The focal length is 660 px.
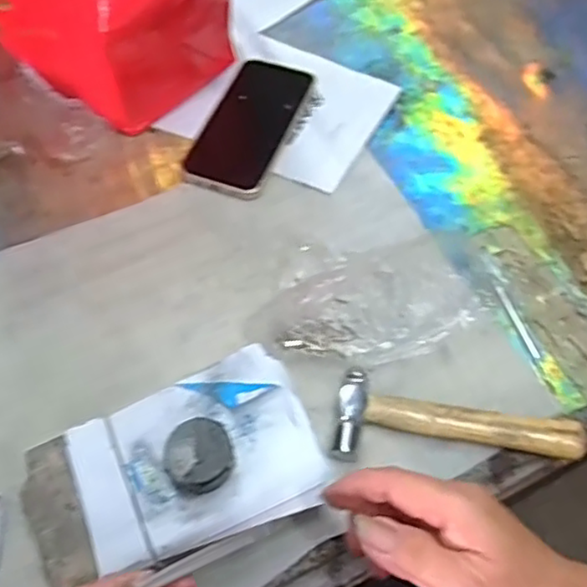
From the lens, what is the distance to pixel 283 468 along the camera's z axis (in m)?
0.387

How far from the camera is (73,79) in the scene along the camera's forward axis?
1.794 feet

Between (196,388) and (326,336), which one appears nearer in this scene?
(196,388)

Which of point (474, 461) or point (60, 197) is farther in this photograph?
point (60, 197)

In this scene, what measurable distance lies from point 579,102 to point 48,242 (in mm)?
465

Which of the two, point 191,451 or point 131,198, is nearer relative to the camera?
point 191,451

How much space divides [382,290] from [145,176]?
8.54 inches

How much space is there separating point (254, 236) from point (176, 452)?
0.649 feet

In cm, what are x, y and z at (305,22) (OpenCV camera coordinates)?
(1.2, -26.1, 63.5)

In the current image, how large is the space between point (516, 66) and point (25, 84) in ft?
1.450

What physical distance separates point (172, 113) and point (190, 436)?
0.307 metres

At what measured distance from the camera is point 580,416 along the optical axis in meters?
0.438

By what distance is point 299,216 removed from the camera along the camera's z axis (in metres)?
0.519

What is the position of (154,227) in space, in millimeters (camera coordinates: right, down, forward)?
(-109, -52, 517)

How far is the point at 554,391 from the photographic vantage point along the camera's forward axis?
0.452 meters

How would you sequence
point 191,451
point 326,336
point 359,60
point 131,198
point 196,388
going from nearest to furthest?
point 191,451, point 196,388, point 326,336, point 131,198, point 359,60

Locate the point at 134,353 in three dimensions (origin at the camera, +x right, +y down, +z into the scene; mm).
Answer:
(-112, 42, 465)

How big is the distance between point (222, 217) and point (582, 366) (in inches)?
11.34

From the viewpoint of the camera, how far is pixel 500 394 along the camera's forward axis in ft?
1.502

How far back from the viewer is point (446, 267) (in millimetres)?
493

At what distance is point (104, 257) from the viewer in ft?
1.645

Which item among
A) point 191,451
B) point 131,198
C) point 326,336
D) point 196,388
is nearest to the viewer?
point 191,451

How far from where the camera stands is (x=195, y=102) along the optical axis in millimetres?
571
